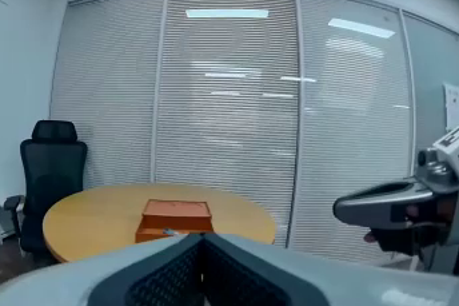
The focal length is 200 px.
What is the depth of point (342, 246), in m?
1.39
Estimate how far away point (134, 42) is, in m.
1.56
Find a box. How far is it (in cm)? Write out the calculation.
Pixel: (175, 217)
Edge pixels: (140, 221), (209, 212)
Apparent size = sqrt((209 - 140)^2 + (221 - 212)^2) = 70 px
True size ≈ 25.1 cm
Distance from the camera = focal length * true size / apparent size = 200 * 25.1 / 70 = 71.7 cm
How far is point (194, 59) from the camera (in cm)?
150.7
